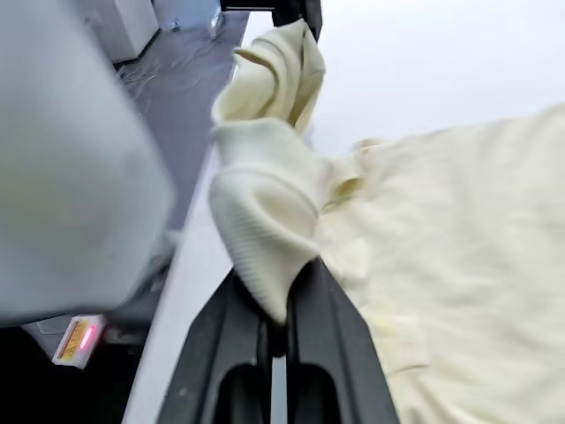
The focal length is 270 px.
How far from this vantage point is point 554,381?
14.5cm

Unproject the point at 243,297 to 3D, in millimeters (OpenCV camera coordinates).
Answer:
(-9, 17, 63)

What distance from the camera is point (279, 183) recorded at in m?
0.070

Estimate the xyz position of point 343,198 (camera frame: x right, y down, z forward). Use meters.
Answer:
(0.056, -0.026, 0.243)

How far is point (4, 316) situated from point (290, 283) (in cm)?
19.2

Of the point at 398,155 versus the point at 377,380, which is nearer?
the point at 377,380

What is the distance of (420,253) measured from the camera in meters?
0.200

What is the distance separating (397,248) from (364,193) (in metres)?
0.062

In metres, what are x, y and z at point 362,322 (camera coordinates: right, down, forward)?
(0.018, 0.022, 0.061)

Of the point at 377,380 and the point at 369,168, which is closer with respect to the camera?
the point at 377,380

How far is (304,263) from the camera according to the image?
6.6 centimetres

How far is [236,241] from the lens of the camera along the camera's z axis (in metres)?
0.061

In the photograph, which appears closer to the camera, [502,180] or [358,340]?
[358,340]

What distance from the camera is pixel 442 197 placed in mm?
225

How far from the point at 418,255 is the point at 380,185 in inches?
2.96

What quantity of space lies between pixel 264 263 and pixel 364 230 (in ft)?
0.572

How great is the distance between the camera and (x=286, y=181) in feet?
0.233

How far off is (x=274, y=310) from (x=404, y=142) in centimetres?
25.8

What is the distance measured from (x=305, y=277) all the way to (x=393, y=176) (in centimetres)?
21.4

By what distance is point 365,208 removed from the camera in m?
0.233

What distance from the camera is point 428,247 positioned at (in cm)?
20.1
